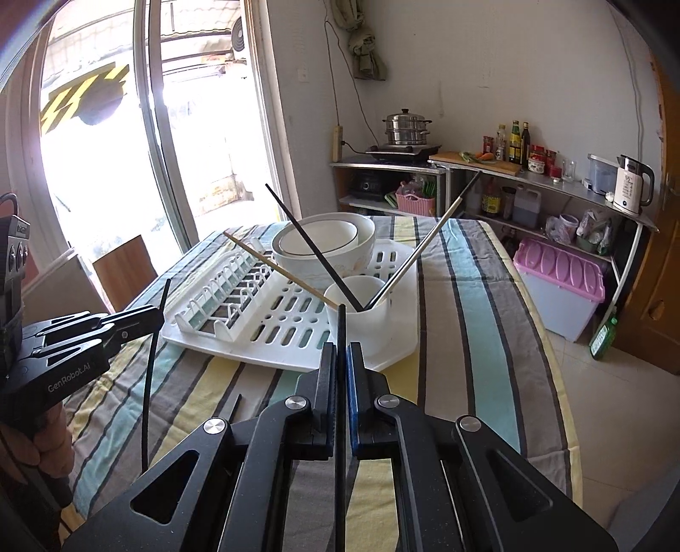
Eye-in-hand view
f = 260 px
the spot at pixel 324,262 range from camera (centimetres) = 29
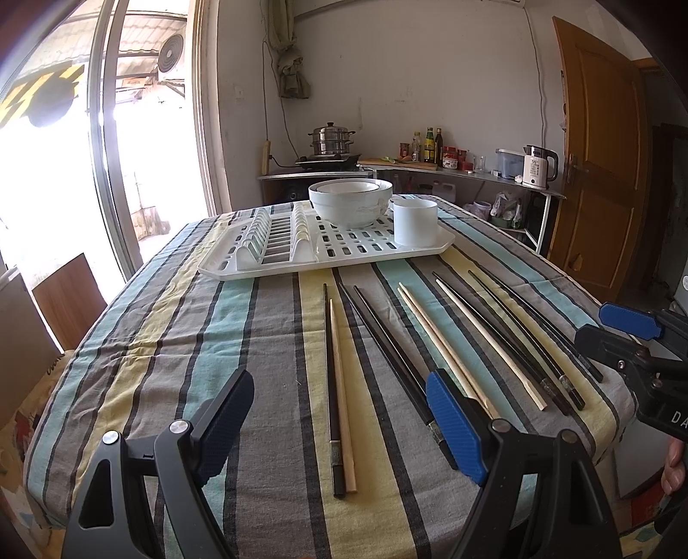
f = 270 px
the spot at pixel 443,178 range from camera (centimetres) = 153
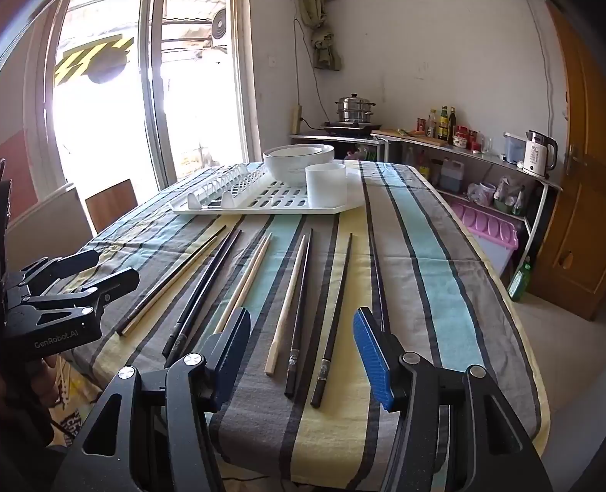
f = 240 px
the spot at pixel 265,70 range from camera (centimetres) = 128
